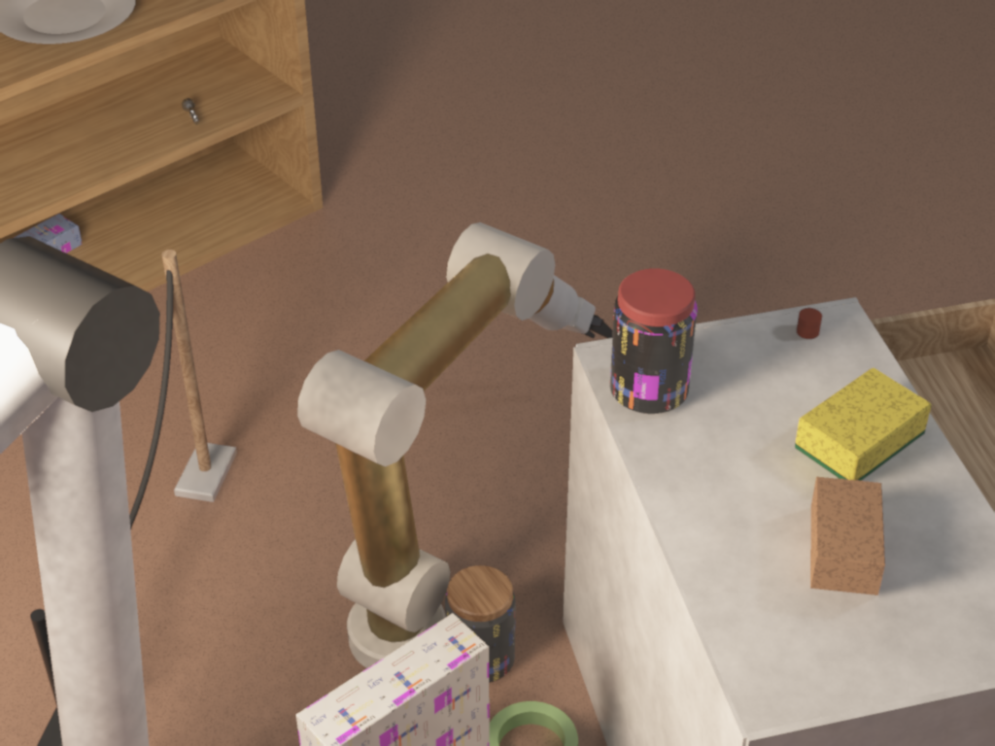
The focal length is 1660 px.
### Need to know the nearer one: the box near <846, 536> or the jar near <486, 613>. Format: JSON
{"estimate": "box"}

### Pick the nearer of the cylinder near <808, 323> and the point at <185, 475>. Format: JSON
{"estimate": "cylinder near <808, 323>"}

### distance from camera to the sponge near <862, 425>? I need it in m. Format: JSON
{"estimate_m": 1.58}

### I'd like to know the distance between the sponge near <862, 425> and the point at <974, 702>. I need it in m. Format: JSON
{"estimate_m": 0.29}

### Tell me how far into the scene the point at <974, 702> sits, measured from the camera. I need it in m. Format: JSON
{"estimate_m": 1.41}

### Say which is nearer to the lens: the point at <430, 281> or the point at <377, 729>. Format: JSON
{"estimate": "point at <377, 729>"}

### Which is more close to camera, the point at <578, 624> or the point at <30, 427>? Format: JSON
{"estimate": "point at <30, 427>"}

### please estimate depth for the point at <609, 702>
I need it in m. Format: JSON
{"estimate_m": 1.84}

